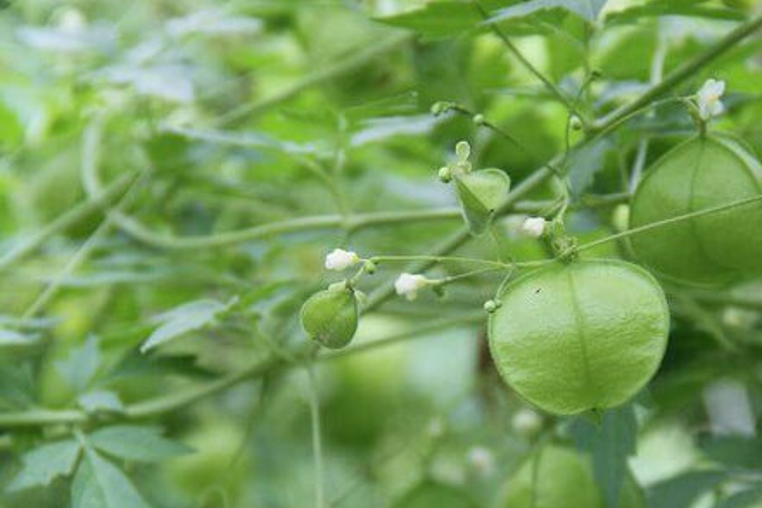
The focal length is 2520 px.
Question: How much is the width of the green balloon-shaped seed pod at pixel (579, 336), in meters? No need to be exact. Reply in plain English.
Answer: To grasp the green balloon-shaped seed pod at pixel (579, 336), the gripper must open about 0.03 meters.

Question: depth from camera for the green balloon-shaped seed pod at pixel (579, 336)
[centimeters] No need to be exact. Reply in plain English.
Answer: Along the camera's viewing axis, the green balloon-shaped seed pod at pixel (579, 336) is 42 centimeters out.

